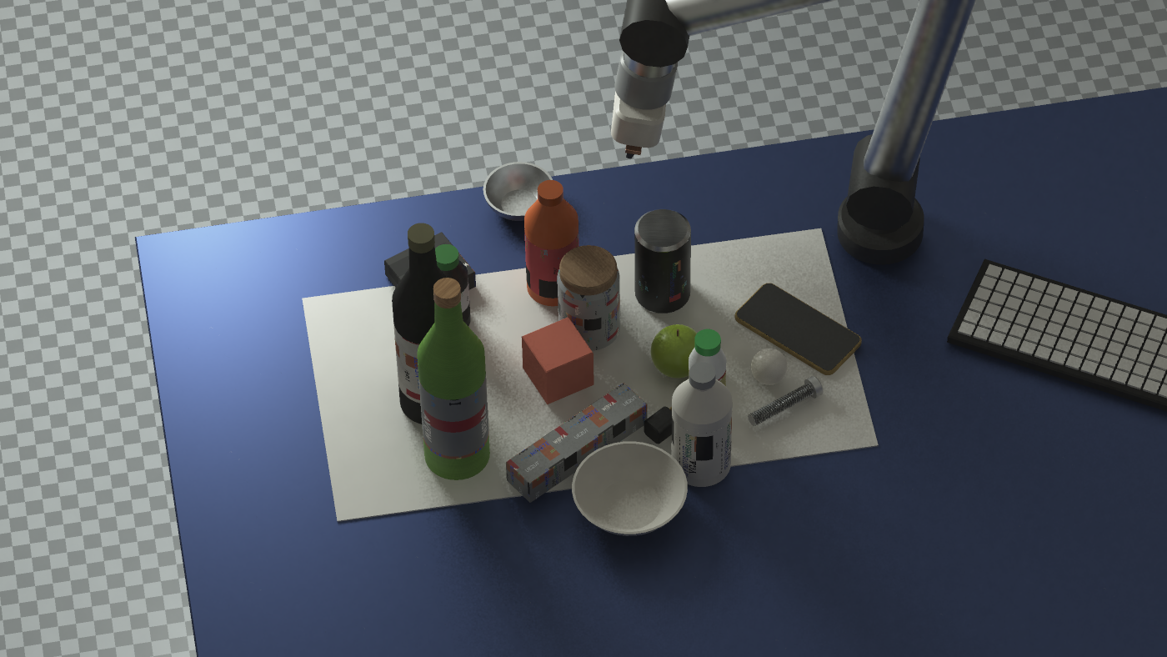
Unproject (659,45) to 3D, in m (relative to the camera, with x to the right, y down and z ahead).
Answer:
(0.088, -0.325, 4.787)

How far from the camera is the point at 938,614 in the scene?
4675 millimetres

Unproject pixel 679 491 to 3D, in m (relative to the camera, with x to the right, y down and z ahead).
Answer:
(0.110, 0.186, 4.754)

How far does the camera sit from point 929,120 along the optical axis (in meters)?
4.831

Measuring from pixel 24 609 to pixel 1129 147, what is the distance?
5.224ft

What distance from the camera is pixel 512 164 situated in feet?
16.619

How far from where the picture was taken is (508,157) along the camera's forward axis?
6036 mm

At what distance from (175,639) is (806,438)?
1.085 m

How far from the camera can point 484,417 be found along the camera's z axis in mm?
4747

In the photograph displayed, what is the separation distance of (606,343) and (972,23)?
57.84 inches

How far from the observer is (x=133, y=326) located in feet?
19.183

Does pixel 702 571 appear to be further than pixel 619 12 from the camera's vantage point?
No

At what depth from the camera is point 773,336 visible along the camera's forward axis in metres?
4.918

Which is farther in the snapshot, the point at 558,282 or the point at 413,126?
the point at 413,126

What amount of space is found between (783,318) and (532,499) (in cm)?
39.3

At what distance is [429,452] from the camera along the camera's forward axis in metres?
4.784
